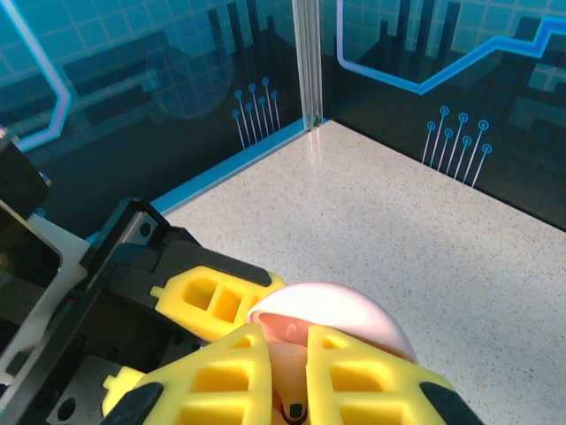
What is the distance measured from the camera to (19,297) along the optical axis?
10.0 centimetres

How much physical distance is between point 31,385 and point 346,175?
2.185 feet

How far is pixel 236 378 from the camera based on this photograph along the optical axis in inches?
2.85

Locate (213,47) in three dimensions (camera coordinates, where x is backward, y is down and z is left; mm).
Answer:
(-665, -326, 137)

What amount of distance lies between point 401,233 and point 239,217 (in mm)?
301

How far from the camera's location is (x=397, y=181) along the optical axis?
0.69 metres

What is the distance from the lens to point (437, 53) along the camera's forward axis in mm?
584

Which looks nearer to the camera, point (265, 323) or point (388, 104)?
point (265, 323)

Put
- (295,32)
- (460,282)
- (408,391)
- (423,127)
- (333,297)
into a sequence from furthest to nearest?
(295,32), (423,127), (460,282), (333,297), (408,391)

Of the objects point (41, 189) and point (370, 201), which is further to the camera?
point (370, 201)

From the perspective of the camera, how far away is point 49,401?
10.4 centimetres

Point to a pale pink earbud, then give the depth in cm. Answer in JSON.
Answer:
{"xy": [294, 390], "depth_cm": 8.1}

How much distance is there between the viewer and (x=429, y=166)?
0.72 m

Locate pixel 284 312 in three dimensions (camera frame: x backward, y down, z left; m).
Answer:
(-0.093, 0.026, 0.000)

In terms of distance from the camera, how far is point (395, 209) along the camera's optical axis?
2.100 feet

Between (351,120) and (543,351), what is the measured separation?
0.59 m

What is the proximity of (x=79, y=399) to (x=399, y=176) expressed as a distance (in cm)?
68.1

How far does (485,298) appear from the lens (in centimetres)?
49.8
